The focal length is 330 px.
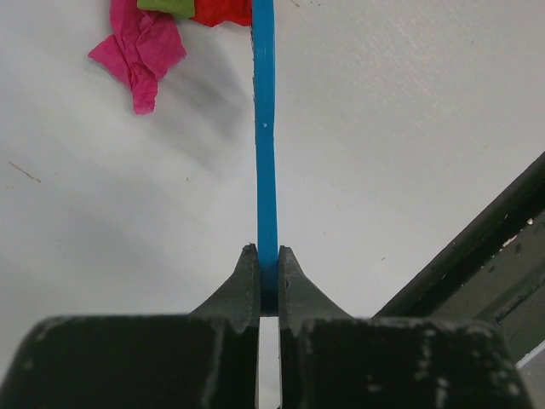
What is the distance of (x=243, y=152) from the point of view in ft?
0.869

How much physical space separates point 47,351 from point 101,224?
10.57 inches

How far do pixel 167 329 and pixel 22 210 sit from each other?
29.9 cm

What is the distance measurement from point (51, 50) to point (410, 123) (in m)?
0.273

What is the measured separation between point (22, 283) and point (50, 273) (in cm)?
2.6

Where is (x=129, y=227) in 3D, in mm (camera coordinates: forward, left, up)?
(276, 122, -17)

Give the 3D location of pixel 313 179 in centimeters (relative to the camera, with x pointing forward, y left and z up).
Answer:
(27.6, -3.2, 2.3)

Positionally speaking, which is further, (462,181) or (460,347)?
(462,181)

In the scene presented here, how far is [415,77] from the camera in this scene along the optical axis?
0.258 m

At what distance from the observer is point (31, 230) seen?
270 millimetres

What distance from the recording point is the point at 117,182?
264mm

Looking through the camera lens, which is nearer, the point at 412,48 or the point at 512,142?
the point at 412,48

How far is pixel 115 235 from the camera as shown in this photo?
0.277m

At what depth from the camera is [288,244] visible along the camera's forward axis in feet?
0.959

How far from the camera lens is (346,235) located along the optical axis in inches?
11.59

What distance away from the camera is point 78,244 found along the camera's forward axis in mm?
277

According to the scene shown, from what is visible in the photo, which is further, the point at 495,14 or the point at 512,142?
the point at 512,142
